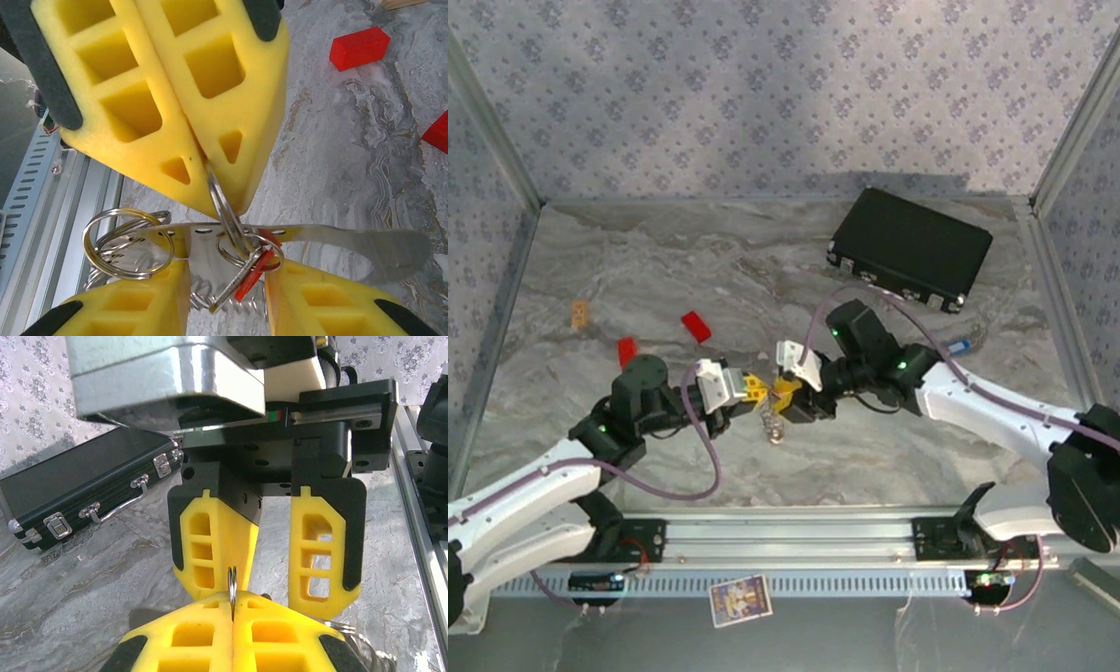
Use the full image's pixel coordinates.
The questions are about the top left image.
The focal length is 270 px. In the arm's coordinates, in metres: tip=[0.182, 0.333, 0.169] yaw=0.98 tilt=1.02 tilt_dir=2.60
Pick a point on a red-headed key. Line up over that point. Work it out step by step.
Red-headed key: pixel (253, 271)
Spot straight below the gripper: (228, 271)
Offset right in the image ≈ 0.008 m
Offset up in the image ≈ -0.002 m
Image right, in the arm's axes = (cos(yaw), sin(yaw)) = (cos(0.98), sin(0.98)) = (0.557, 0.830)
Image up, in the arm's axes = (-sin(yaw), cos(yaw)) = (-0.830, 0.557)
Move = offset right · image right + offset up · image up = 0.008 · (0.557, 0.830) + (-0.002) · (-0.830, 0.557) = (0.006, 0.006) m
New position = tip + move = (0.182, 0.333) + (0.006, 0.006) = (0.188, 0.339) m
Length of the move = √(0.006² + 0.006²) = 0.008 m
Lined up already (within 0.02 m)? 0.008 < 0.02, so yes
